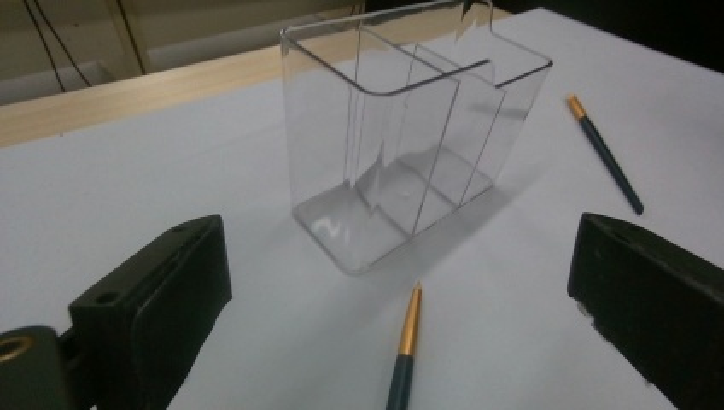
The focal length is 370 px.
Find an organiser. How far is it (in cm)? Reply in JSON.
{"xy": [398, 163], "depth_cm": 14.6}
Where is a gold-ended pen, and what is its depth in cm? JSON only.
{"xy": [400, 385], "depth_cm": 14.7}
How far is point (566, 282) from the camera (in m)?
0.199
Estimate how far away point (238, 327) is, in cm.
16.3
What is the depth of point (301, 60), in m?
0.137
